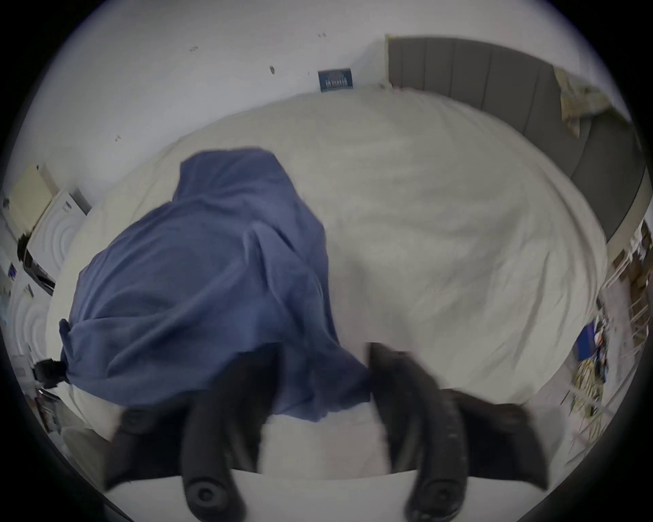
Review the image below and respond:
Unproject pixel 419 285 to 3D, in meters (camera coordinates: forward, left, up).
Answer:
(0.160, -0.083, -0.021)

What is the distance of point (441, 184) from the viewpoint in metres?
0.22

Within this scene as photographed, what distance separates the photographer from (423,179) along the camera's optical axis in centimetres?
22.9

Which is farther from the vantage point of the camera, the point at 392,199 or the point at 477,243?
the point at 392,199

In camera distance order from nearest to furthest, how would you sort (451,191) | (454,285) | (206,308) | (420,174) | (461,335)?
(461,335)
(454,285)
(206,308)
(451,191)
(420,174)

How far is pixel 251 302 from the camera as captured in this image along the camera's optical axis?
201mm

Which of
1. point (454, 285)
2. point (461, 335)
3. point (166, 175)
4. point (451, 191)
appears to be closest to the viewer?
point (461, 335)

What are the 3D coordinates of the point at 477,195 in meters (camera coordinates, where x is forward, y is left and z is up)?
(0.206, -0.210, 0.093)

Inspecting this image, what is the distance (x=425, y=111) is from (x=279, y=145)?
1.326ft

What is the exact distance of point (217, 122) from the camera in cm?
63.7

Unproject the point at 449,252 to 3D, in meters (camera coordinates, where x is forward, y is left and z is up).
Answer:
(0.172, -0.126, 0.009)

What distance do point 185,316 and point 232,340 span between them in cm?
6.0

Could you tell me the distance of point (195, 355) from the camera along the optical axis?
17.5 centimetres

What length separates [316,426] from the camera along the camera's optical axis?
11.3cm

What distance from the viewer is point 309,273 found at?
195 mm

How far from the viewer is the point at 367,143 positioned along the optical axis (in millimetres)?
289

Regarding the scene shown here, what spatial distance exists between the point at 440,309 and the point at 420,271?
1.58 inches

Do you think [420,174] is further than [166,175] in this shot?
No

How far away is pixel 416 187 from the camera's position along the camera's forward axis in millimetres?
223

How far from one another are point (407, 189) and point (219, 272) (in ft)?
0.85

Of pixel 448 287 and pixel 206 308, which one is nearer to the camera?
pixel 448 287

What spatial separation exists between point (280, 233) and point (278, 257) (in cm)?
2.8

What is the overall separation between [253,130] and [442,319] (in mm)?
564
